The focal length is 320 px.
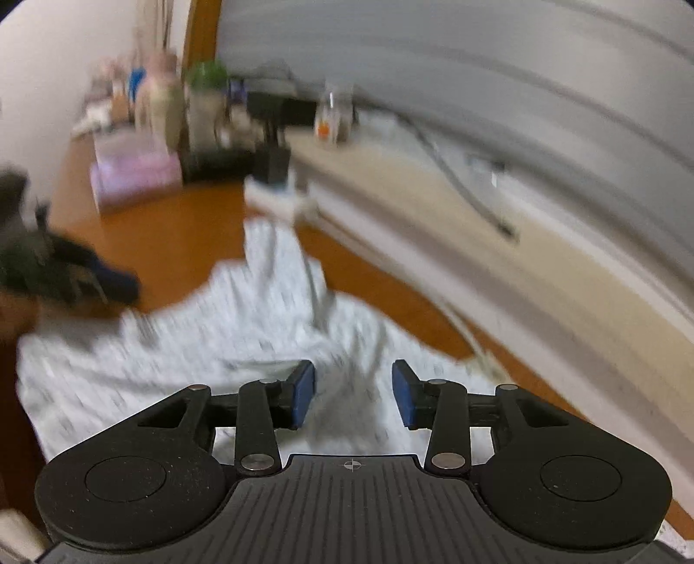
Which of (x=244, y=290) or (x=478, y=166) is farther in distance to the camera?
(x=478, y=166)

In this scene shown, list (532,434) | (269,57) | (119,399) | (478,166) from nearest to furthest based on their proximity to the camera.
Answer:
(532,434) → (119,399) → (478,166) → (269,57)

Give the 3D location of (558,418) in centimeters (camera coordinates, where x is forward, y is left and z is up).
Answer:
(6.8, -5.2, -3.2)

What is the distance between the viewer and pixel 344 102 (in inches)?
15.20

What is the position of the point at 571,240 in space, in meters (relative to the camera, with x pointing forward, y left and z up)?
(0.323, -0.256, 0.063)

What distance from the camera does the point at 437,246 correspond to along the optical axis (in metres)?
0.372

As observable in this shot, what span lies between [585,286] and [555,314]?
53 mm

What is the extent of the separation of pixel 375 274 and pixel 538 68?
0.328 metres

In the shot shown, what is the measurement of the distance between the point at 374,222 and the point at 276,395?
366 mm

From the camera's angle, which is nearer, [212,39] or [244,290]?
[244,290]

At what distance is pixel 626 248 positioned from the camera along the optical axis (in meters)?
0.275

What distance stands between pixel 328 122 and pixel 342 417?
0.364 metres

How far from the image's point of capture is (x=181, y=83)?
0.550 meters

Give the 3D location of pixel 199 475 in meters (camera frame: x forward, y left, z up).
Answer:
(0.049, 0.030, -0.035)

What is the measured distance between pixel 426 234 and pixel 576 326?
0.667ft

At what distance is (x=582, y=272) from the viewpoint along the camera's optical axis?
0.279m

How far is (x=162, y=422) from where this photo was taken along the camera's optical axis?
67 mm

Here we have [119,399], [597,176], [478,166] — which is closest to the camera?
[119,399]

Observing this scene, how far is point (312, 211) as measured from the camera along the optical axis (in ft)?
1.500

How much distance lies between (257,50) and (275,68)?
0.404 ft

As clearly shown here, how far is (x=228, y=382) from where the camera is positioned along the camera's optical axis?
0.232 metres

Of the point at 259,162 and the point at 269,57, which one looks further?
the point at 269,57

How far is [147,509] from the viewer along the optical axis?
0.038 m
